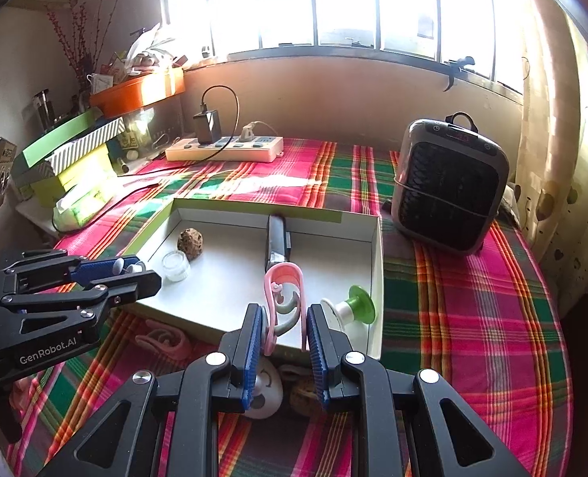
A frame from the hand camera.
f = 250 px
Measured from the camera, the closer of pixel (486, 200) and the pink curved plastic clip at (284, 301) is the pink curved plastic clip at (284, 301).
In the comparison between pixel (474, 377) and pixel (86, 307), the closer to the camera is pixel (86, 307).
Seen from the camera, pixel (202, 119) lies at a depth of 42.1 cm.
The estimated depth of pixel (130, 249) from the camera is 21.2 cm.
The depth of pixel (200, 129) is 43.7 cm.
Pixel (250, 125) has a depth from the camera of 45.3 cm.
